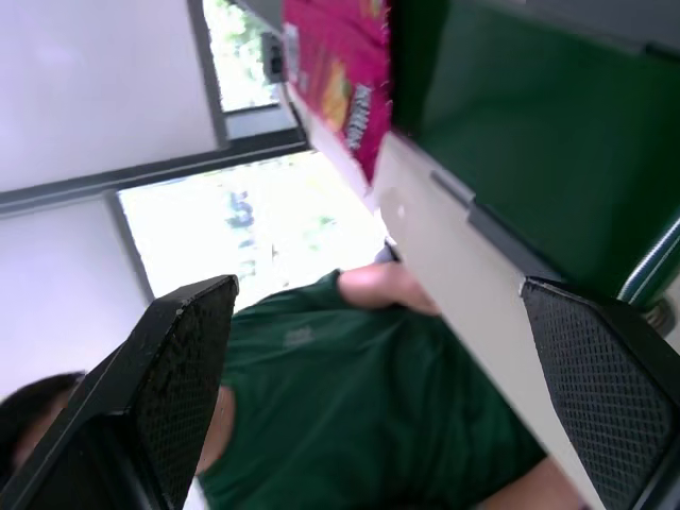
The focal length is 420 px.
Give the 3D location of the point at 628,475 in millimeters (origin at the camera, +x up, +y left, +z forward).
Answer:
(-34, -45, 65)

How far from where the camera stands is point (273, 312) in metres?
0.865

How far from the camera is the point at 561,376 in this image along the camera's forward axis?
3.36 inches

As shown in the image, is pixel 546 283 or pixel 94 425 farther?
pixel 546 283

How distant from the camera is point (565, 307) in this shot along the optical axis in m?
0.084

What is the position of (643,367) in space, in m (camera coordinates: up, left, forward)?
(-0.016, -0.044, 0.061)

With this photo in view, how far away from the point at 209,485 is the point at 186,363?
2.225ft

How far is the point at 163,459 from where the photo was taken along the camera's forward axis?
6.4cm

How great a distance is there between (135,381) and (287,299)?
83.1 centimetres

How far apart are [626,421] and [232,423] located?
68.7 centimetres

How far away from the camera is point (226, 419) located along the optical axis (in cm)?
66.7

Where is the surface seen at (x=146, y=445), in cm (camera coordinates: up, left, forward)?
(-2.8, 2.8, 6.0)

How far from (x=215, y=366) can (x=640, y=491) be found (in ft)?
0.256

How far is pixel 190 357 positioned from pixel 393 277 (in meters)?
0.704

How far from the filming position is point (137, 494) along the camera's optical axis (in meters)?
0.061

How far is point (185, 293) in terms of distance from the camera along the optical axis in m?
0.082

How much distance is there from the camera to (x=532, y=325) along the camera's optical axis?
0.331ft

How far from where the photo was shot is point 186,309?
0.074 m
